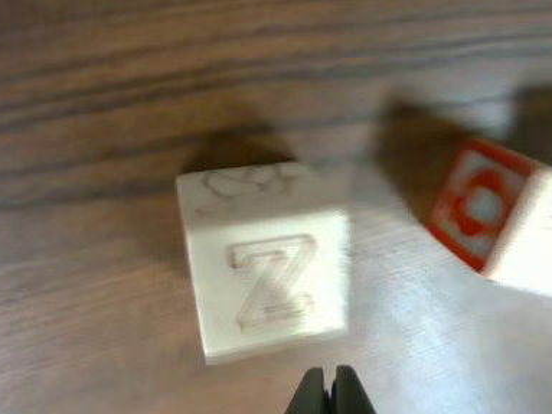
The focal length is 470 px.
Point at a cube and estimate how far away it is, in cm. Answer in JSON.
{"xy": [523, 219], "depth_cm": 10.6}
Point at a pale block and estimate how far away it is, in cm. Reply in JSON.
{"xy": [264, 211], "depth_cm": 8.7}
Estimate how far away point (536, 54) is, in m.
0.12
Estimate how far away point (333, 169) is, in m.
0.12
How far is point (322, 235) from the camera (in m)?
0.09
